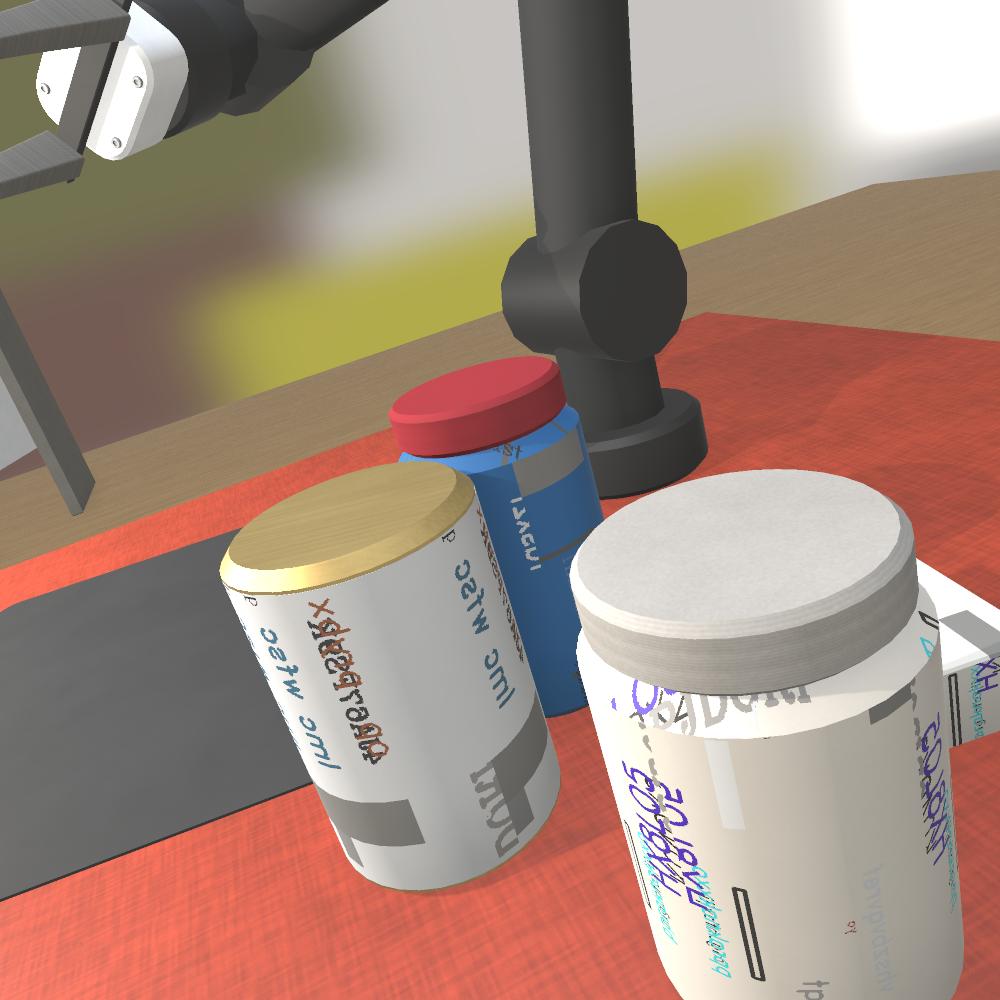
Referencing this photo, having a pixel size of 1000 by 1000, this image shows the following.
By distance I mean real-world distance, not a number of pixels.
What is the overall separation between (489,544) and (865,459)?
273 mm

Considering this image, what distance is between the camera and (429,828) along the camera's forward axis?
224 mm

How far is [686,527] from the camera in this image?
164 mm

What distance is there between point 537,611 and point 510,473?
0.050 meters

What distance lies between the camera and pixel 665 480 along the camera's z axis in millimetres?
448

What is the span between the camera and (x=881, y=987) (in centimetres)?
15.6

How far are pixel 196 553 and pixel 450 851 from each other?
0.393 metres

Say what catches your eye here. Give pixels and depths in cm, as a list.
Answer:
- can (399, 671): 20.6 cm

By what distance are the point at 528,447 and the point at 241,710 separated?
0.193 m

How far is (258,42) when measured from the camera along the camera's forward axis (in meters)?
0.467

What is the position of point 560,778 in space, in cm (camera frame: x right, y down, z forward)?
(1.9, 8.9, 26.1)

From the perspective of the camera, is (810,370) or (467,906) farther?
(810,370)

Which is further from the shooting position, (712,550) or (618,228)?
(618,228)

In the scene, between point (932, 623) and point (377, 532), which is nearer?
point (932, 623)

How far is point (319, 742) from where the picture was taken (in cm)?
21.9

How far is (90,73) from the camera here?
0.373 meters

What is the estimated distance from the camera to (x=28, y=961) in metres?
0.256

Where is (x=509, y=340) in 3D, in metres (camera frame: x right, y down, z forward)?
(0.048, -0.810, 4.133)
